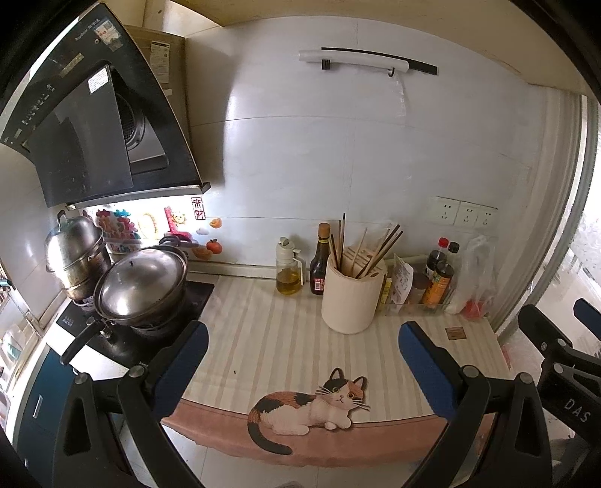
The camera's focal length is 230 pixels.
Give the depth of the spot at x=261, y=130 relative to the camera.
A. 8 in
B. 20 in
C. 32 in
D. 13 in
B
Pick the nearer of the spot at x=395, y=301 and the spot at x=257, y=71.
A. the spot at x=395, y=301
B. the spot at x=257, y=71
B
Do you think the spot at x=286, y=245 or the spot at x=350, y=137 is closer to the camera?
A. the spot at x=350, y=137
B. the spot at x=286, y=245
A
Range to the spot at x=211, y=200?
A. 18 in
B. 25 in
B
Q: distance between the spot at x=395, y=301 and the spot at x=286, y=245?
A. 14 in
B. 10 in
A
